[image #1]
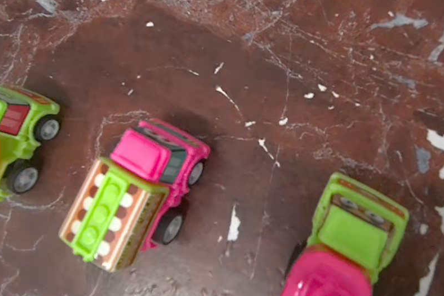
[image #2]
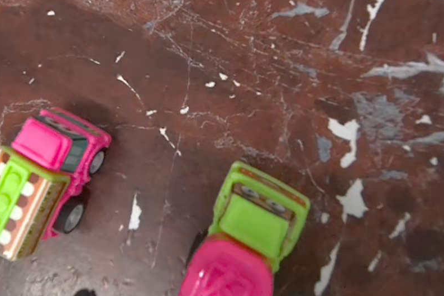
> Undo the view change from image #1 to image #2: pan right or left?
left
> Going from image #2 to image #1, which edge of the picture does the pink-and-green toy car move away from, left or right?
left
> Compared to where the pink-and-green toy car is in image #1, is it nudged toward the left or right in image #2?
left
